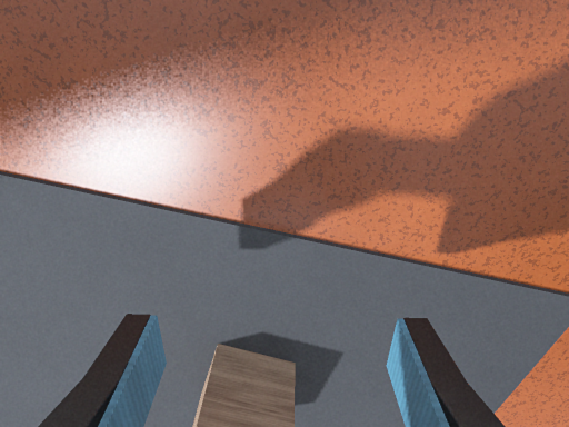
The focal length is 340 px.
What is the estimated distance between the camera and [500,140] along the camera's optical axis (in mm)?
133

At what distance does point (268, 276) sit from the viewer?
0.539 ft

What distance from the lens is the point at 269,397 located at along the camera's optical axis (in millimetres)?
169

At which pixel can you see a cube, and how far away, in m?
(247, 390), 0.169 m

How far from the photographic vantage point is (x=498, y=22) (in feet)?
0.377

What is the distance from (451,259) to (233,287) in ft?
0.345

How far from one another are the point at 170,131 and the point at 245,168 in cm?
3.3

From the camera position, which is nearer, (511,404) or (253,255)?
(253,255)

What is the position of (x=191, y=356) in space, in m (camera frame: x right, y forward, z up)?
(-0.053, 0.193, -0.081)

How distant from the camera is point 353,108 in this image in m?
0.129

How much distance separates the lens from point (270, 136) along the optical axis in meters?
0.135

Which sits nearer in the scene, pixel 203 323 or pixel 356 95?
pixel 356 95

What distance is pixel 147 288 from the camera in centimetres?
17.1

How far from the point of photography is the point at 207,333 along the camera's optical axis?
184 mm

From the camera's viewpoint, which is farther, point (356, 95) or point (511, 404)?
point (511, 404)

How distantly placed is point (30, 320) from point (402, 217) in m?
0.201

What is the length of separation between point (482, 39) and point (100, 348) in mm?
232

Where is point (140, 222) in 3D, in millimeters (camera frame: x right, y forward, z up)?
(-65, 153, -4)
